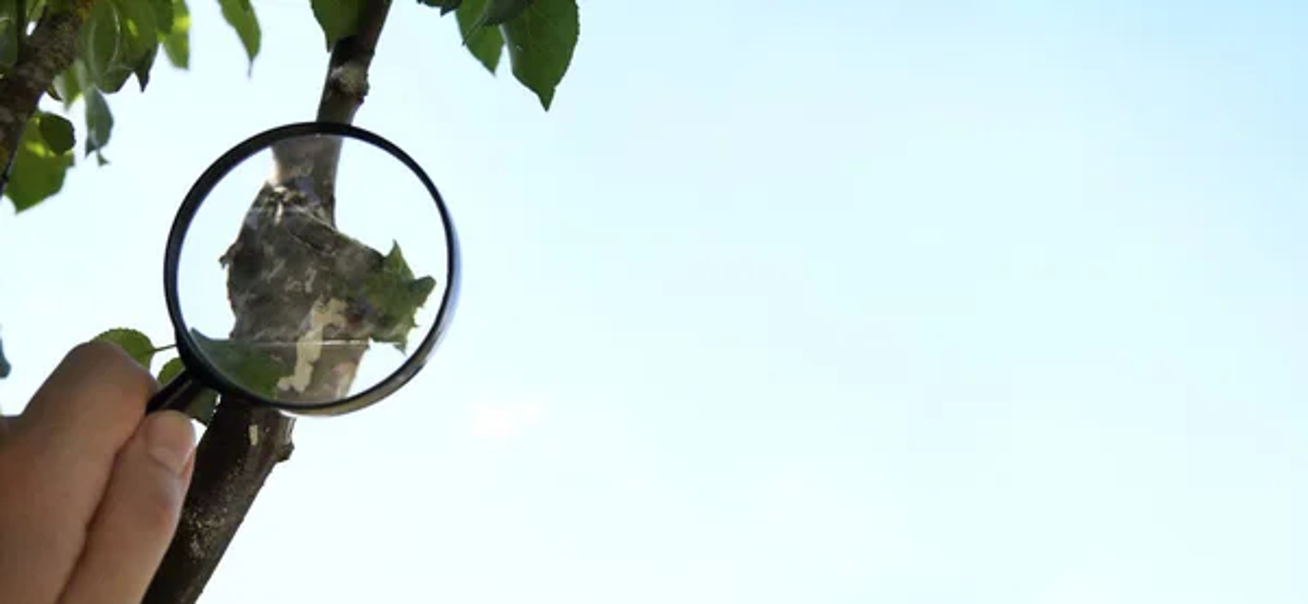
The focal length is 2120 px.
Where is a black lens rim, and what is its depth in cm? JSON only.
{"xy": [190, 214], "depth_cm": 60.5}
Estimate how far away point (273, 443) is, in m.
0.621
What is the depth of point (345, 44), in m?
0.672
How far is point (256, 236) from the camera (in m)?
0.615
